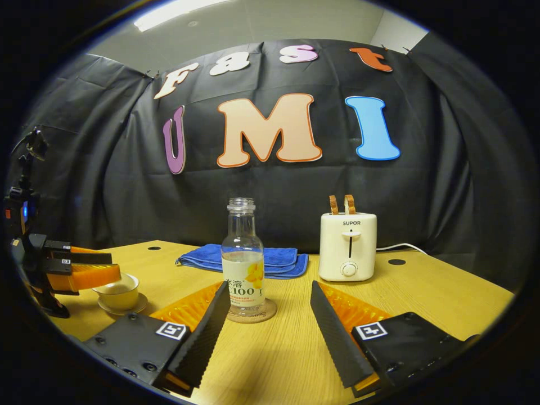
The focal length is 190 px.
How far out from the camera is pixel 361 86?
511 millimetres

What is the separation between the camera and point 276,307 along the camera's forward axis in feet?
0.82

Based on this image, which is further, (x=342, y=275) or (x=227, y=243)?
(x=342, y=275)

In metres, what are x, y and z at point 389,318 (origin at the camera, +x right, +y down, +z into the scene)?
(0.066, 0.073, 0.062)

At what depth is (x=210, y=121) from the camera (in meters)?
0.65

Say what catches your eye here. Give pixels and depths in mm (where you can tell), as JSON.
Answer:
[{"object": "teacup", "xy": [120, 289]}, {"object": "coaster", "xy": [251, 312], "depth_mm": 220}, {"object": "cream toaster", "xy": [347, 246], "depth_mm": 327}, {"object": "bottle", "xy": [242, 253], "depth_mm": 219}]

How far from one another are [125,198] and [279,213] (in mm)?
868

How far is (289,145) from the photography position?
57.9 centimetres

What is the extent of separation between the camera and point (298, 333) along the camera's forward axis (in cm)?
17.7

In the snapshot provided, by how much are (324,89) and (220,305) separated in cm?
77.5

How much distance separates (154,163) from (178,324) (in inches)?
35.00

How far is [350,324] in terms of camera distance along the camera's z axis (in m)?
0.07

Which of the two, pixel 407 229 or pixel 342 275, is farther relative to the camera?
pixel 407 229

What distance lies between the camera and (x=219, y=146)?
0.64 metres

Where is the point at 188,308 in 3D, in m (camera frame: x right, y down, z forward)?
(-0.055, 0.080, 0.091)

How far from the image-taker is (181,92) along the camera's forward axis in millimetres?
717

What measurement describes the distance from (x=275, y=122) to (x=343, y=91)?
317 mm

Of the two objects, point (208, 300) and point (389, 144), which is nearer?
point (208, 300)
